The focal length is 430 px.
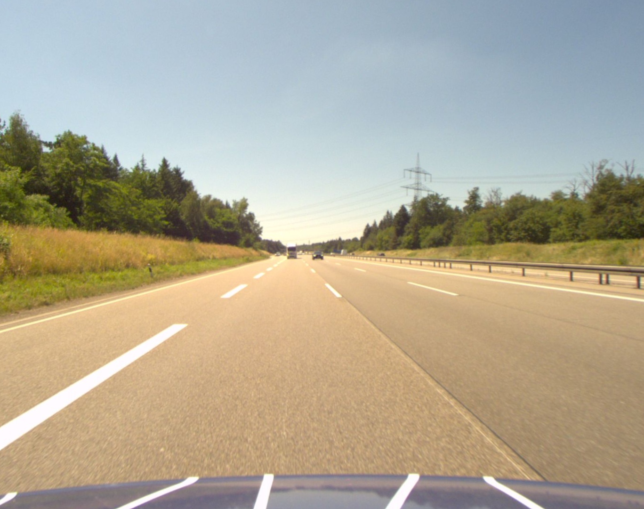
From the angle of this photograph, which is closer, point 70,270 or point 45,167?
point 70,270

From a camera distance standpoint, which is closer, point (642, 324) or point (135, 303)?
point (642, 324)

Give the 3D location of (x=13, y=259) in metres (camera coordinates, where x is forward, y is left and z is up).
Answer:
(14.18, 11.27, -0.19)

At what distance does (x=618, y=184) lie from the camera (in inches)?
2943

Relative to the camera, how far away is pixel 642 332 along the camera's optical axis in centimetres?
879

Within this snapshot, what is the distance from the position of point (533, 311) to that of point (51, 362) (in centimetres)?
1106

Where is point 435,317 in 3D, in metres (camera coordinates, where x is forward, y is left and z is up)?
(10.68, -2.56, -1.51)

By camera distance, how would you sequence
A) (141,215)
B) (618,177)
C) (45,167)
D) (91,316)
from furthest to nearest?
(618,177), (141,215), (45,167), (91,316)

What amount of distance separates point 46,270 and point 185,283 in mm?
8245

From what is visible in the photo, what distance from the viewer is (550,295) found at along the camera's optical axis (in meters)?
15.2

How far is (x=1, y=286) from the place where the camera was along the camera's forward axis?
12588 mm

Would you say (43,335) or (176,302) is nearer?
(43,335)

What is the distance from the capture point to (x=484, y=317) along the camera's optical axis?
1067cm

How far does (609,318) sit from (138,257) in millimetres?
23475

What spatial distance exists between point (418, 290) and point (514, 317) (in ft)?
21.9

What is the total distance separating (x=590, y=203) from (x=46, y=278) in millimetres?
93070

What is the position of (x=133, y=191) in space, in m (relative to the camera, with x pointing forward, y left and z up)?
(56.24, 26.43, 8.58)

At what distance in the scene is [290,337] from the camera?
8.17 metres

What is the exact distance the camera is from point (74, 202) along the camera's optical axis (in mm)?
48382

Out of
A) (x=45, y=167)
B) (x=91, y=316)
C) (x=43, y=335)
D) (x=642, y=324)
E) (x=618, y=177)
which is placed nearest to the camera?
(x=43, y=335)

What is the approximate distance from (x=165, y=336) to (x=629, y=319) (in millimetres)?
10039

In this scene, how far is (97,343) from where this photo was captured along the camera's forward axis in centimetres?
772

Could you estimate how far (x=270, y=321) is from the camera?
1009cm
